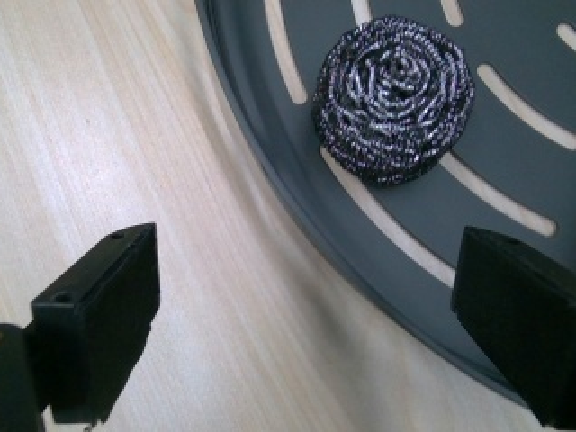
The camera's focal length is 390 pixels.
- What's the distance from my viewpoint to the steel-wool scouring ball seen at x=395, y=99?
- That's 13.9 centimeters.
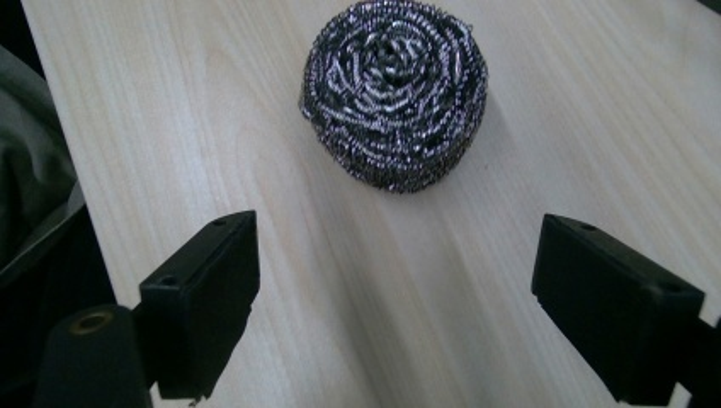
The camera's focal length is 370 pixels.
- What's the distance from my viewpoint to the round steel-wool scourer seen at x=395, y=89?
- That's 10.4 centimeters.
